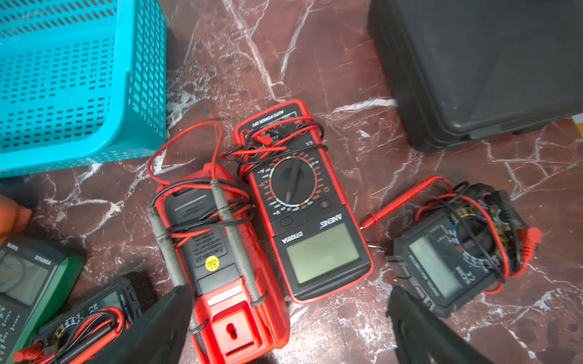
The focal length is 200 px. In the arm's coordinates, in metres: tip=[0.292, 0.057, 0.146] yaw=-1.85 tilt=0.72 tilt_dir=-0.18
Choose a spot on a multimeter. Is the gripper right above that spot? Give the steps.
Multimeter: pixel (322, 254)
Where the gripper would land: (296, 264)
Gap right in the image ≈ 0.025 m
Gap up in the image ≈ 0.009 m
Image right, in the arm's axes = (cos(yaw), sin(yaw)) = (cos(-1.85), sin(-1.85)) = (-0.276, -0.961)
Image up, in the arm's axes = (-sin(yaw), cos(yaw)) = (0.961, -0.276)
Move = gap right × image right + gap up × image up = 0.025 × (-0.276, -0.961) + 0.009 × (0.961, -0.276) = (0.002, -0.027) m
New position = tip + move = (0.292, 0.057) + (0.002, -0.027) = (0.294, 0.030) m
Distance to move = √(0.002² + (-0.027)²) = 0.027 m
Lined up (within 0.02 m)? 0.027 ≥ 0.02, so no
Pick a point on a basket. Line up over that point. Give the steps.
Basket: pixel (83, 51)
Where the gripper would land: (296, 264)
Gap right in the image ≈ -0.311 m
Gap up in the image ≈ 0.268 m
Image right, in the arm's axes = (cos(yaw), sin(yaw)) = (cos(-1.85), sin(-1.85)) = (-0.276, -0.961)
Image up, in the arm's axes = (-sin(yaw), cos(yaw)) = (0.961, -0.276)
Move = gap right × image right + gap up × image up = -0.311 × (-0.276, -0.961) + 0.268 × (0.961, -0.276) = (0.343, 0.225) m
New position = tip + move = (0.292, 0.057) + (0.343, 0.225) = (0.635, 0.282) m
Distance to move = √(0.343² + 0.225²) = 0.410 m
Lined up before the move (within 0.02 m)? 0.410 ≥ 0.02, so no
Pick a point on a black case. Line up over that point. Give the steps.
Black case: pixel (482, 62)
Where the gripper would land: (296, 264)
Gap right in the image ≈ 0.168 m
Gap up in the image ≈ 0.166 m
Image right, in the arm's axes = (cos(yaw), sin(yaw)) = (cos(-1.85), sin(-1.85)) = (-0.276, -0.961)
Image up, in the arm's axes = (-sin(yaw), cos(yaw)) = (0.961, -0.276)
Move = gap right × image right + gap up × image up = 0.168 × (-0.276, -0.961) + 0.166 × (0.961, -0.276) = (0.113, -0.207) m
New position = tip + move = (0.292, 0.057) + (0.113, -0.207) = (0.405, -0.150) m
Distance to move = √(0.113² + (-0.207)²) = 0.236 m
Lined up before the move (within 0.02 m)? 0.236 ≥ 0.02, so no
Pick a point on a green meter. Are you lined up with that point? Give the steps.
Green meter: pixel (47, 277)
Where the gripper would land: (296, 264)
Gap right in the image ≈ -0.268 m
Gap up in the image ≈ -0.017 m
Image right, in the arm's axes = (cos(yaw), sin(yaw)) = (cos(-1.85), sin(-1.85)) = (-0.276, -0.961)
Image up, in the arm's axes = (-sin(yaw), cos(yaw)) = (0.961, -0.276)
Move = gap right × image right + gap up × image up = -0.268 × (-0.276, -0.961) + (-0.017) × (0.961, -0.276) = (0.058, 0.262) m
New position = tip + move = (0.292, 0.057) + (0.058, 0.262) = (0.350, 0.319) m
Distance to move = √(0.058² + 0.262²) = 0.268 m
Lined up (within 0.02 m)? 0.268 ≥ 0.02, so no
